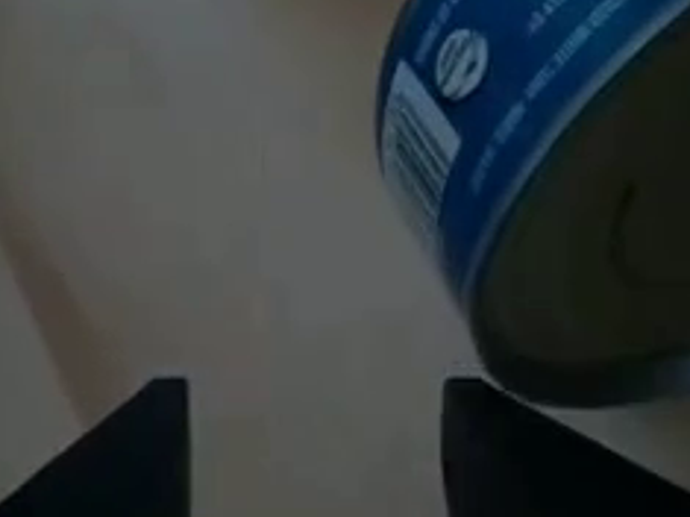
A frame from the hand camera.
Which of the point at (306, 445) and the point at (667, 66) is at the greater distance from the camera?
The point at (306, 445) sits farther back.
From the camera, how far is the point at (477, 121)?
Somewhere near 10.5 cm.
From the viewpoint of this shot, is the point at (374, 254) under 13 cm away? Return a boolean.
false
Give me the range from the camera to the point at (171, 445).
8.4 cm.
How much distance lies between the point at (667, 66) and the point at (256, 274), point to point?
About 13.3 cm, straight-line.
How far is it from the point at (477, 121) over to the point at (374, 254)?
roughly 9.9 cm
Now find how far the point at (171, 445) is from the point at (239, 492).
I get 11.9 cm.
camera to the point at (256, 274) distance pls
21.7 cm.
